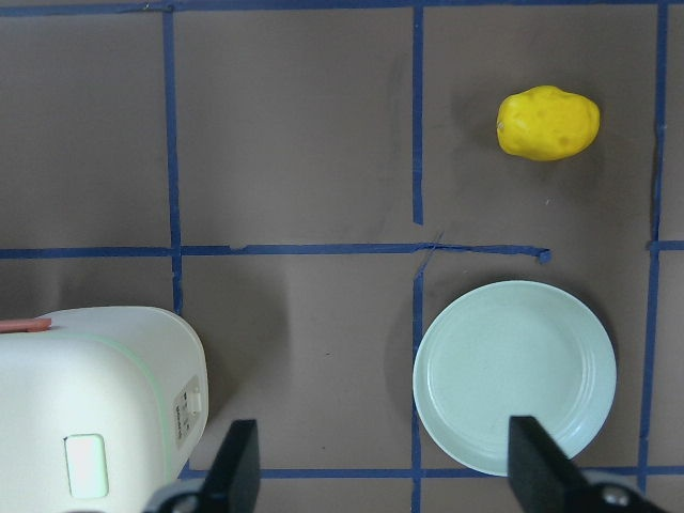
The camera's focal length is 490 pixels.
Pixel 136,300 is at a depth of 50.6 centimetres.
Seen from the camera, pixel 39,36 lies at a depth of 48.0 centimetres.
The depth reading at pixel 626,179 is 48.9 centimetres.
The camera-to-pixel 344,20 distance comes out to 47.6 centimetres.
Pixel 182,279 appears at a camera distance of 50.3 centimetres.
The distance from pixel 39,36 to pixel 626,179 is 59.5 centimetres.
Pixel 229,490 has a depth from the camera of 11.3 centimetres.
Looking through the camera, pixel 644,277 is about 49.8 centimetres away.
